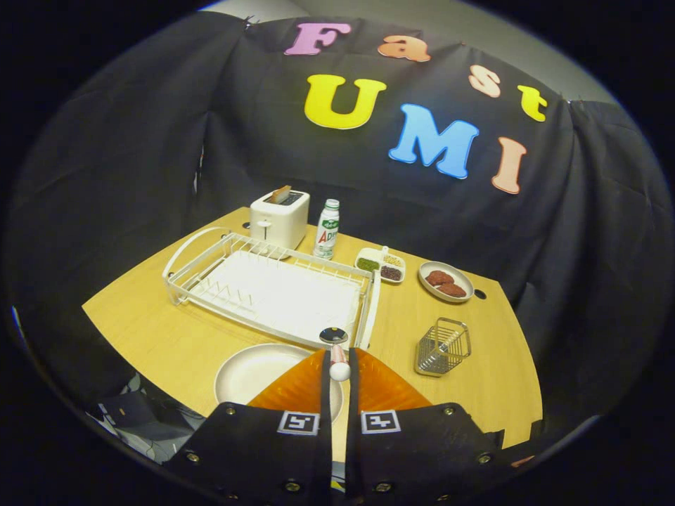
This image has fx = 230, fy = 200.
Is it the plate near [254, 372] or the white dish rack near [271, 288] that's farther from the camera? The white dish rack.
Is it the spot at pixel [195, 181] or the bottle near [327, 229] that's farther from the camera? The spot at pixel [195, 181].
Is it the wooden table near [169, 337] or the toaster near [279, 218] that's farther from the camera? The toaster.
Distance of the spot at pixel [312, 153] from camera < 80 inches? Yep.
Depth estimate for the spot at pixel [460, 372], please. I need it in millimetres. 369 millimetres.
